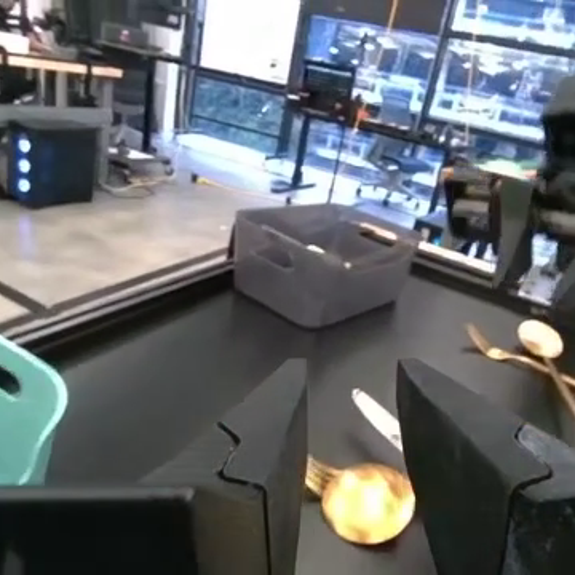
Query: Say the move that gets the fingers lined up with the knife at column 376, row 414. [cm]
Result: Move 3.9 centimeters to the right and 15.0 centimeters down.
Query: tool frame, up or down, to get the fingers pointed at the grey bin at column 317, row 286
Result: To aim directly at the grey bin at column 317, row 286, the end effector must shift, in its own frame, down.
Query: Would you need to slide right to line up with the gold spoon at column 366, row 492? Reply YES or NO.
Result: YES
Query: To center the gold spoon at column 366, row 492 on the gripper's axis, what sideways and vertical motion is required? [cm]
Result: Aligning the claw with the gold spoon at column 366, row 492 in the gripper frame takes 2.5 centimeters to the right and 15.7 centimeters down.
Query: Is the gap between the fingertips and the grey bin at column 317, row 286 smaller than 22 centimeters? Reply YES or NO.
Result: NO
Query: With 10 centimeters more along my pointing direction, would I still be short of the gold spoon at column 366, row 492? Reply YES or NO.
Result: YES
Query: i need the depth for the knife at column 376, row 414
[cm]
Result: That's 36.4 centimeters.
